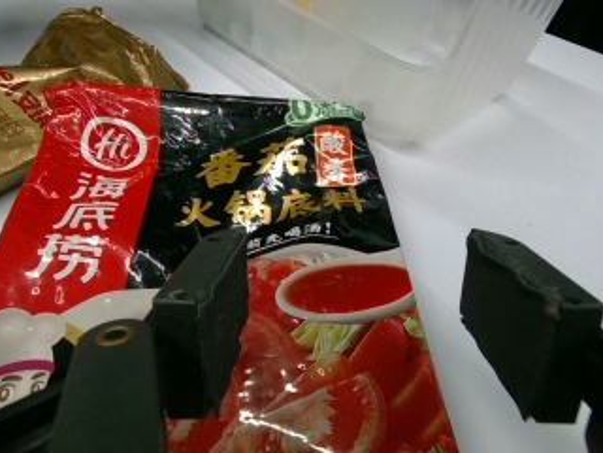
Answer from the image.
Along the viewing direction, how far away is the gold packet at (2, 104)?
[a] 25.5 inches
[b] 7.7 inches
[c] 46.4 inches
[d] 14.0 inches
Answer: b
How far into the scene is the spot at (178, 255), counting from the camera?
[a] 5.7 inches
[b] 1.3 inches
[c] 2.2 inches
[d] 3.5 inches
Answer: a
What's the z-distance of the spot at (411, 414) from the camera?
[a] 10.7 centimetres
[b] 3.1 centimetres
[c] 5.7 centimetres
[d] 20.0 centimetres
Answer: a
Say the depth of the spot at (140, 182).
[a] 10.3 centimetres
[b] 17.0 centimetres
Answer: b
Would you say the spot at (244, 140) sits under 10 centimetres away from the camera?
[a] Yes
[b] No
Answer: b
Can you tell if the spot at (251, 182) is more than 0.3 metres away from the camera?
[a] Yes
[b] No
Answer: b
